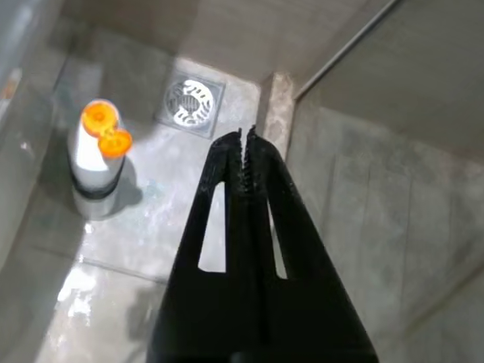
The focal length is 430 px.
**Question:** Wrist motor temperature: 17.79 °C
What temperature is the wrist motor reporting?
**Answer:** The wrist motor is reporting 17.79 °C.

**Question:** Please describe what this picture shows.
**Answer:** A black gripper points toward a grey tiled floor with a square metal drain and a pale bottle with an open orange cap standing to the left.

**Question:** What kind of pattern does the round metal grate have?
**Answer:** It has a pattern of slots cut through it, arranged inside a circle.

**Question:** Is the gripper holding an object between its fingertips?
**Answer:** No, there is nothing between its fingertips.

**Question:** Is the floor drain at [190, 103]'s width bigger than 21 centimetres? True or false?
**Answer:** False

